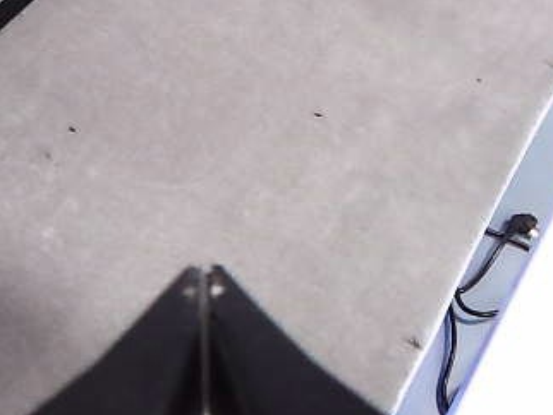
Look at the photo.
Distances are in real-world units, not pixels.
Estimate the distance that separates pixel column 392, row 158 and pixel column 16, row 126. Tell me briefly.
It's about 9.7 inches.
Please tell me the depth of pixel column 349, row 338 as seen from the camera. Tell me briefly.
Somewhere near 18.2 inches.
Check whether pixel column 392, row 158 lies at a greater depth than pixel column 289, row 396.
Yes
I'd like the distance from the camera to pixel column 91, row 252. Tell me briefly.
17.9 inches from the camera.
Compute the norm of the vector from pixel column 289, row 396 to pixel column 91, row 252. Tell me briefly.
About 15.0 inches.
